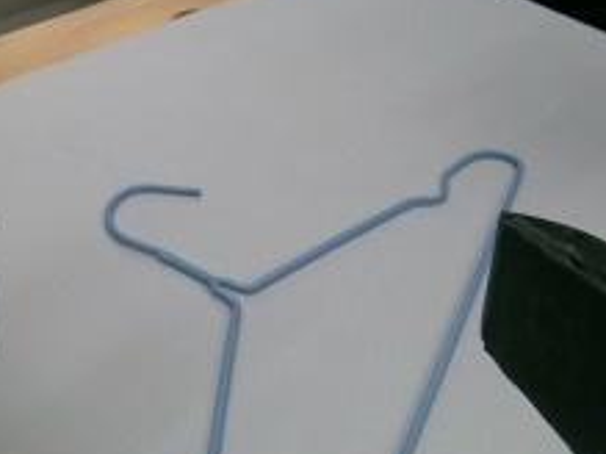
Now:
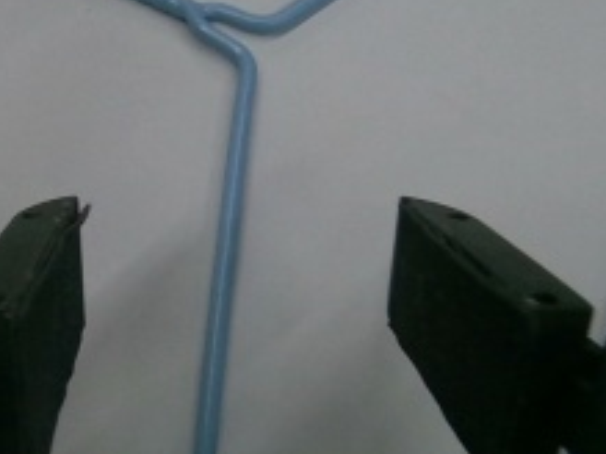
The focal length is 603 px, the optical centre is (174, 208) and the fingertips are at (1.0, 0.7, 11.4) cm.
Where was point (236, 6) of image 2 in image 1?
[233, 279]
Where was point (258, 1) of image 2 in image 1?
[244, 277]
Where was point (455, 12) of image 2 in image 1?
[338, 289]
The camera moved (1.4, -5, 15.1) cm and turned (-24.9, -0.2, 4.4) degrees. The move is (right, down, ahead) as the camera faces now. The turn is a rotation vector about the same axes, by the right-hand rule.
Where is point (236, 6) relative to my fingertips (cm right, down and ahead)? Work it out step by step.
In image 1: (233, 279)
Lens distortion: small
Without the rotation = (233, 279) rotated by (24.9, 0.2, -4.4) degrees = (233, 5)
Disparity in x = 233 - 236 = -3 px, too small to triangulate
Estimated depth ≈ 15.4 cm
Right of the camera = (x - centre x) · depth / focal length = (236 - 174) · 15.4 / 603 = 1.6 cm
Down from the camera = (y - centre y) · depth / focal length = (6 - 208) · 15.4 / 603 = -5.2 cm
Offset = (right, down, depth) - fingertips = (1.6, -5.2, 15.4) - (1.0, 0.7, 11.4) = (0.6, -5.9, 4.0) cm
Between the fingers? no
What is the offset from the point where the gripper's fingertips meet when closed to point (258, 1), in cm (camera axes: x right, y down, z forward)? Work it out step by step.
In image 1: (244, 277)
Lens distortion: small, but the shift is too small to rely on once the turn is undone
Estimated depth ≈ 15.5 cm
Right of the camera = (x - centre x) · depth / focal length = (258 - 174) · 15.5 / 603 = 2.2 cm
Down from the camera = (y - centre y) · depth / focal length = (1 - 208) · 15.5 / 603 = -5.3 cm
Offset = (right, down, depth) - fingertips = (2.2, -5.3, 15.5) - (1.0, 0.7, 11.4) = (1.2, -6.0, 4.1) cm
Between the fingers? no
